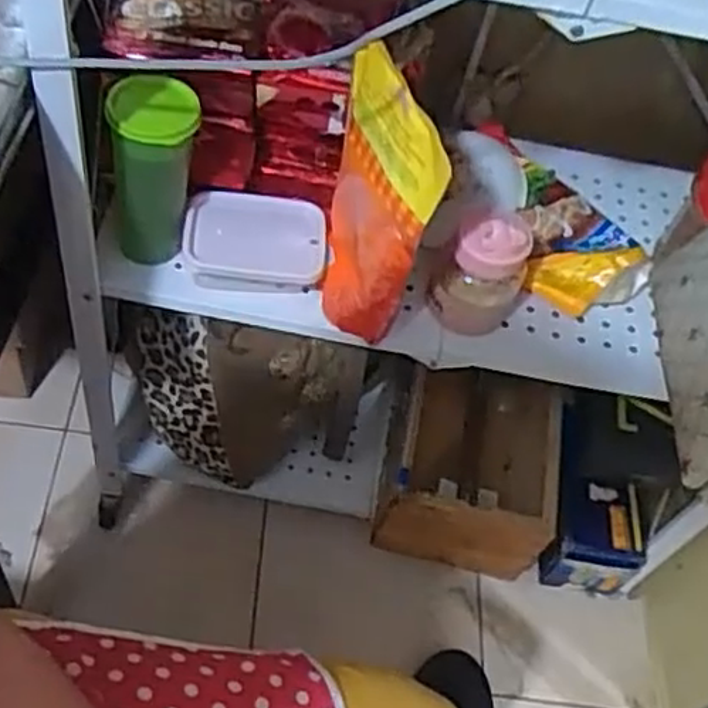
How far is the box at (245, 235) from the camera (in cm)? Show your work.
Opposite edges: (183, 232), (326, 251)
True size ≈ 13.8 cm
Size in pixels = √((326 - 183)² + (251 - 232)²) = 144 px
Focal length ≈ 880 px
Distance from the camera = focal length × true size / size in pixels = 880 × 13.8 / 144 = 84.3 cm
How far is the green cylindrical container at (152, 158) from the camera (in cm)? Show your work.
Opposite edges: (149, 72), (149, 266)
True size ≈ 17.6 cm
Size in pixels = 266 - 72 = 194 px
Distance from the camera = focal length × true size / size in pixels = 880 × 17.6 / 194 = 79.8 cm
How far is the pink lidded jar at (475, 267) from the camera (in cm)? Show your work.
Opposite edges: (521, 214), (451, 331)
True size ≈ 12.6 cm
Size in pixels = √((521 - 451)² + (331 - 214)²) = 136 px
Distance from the camera = focal length × true size / size in pixels = 880 × 12.6 / 136 = 81.5 cm
